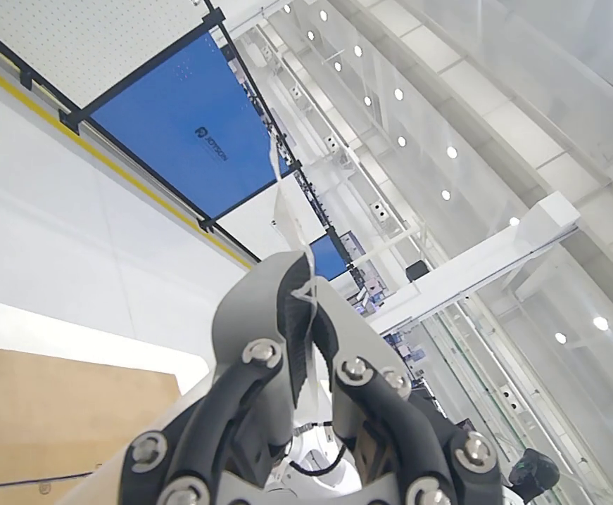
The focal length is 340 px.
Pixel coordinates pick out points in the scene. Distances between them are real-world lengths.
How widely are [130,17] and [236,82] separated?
708mm

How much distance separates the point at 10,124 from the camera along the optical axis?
162.3cm

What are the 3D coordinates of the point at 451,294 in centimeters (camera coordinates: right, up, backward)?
(248.9, -71.7, -568.4)

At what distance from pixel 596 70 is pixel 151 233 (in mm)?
5407

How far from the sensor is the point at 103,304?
153.9 cm

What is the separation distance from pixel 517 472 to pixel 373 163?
6991 mm

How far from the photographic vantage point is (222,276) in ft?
10.275

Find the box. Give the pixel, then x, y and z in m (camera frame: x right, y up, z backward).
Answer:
[13,413], at (-0.238, -0.130, -0.254)

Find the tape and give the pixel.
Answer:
[281, 189]

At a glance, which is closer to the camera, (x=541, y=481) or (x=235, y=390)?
(x=235, y=390)

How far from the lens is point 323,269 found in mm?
4930

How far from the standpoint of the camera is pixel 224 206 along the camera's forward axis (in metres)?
3.235

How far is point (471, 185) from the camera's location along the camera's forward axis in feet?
20.275

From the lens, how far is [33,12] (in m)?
1.652

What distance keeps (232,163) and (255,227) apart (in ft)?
3.040

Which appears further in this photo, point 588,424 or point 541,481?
point 588,424

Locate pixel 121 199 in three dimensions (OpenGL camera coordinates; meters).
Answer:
(-1.202, 0.347, -2.202)

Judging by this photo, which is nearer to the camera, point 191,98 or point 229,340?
point 229,340

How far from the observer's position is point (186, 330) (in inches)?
81.04
